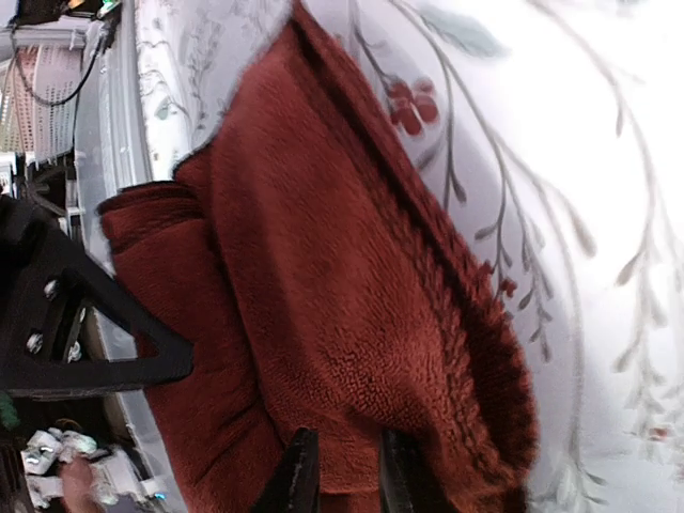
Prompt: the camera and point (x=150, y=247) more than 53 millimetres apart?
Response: Yep

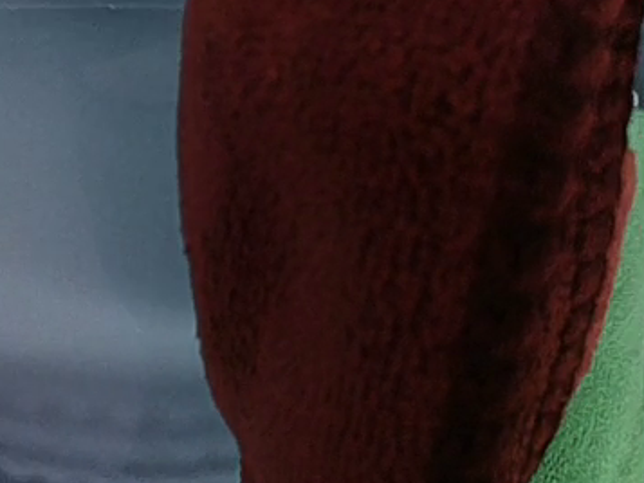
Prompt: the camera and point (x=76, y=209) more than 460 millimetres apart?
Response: Nope

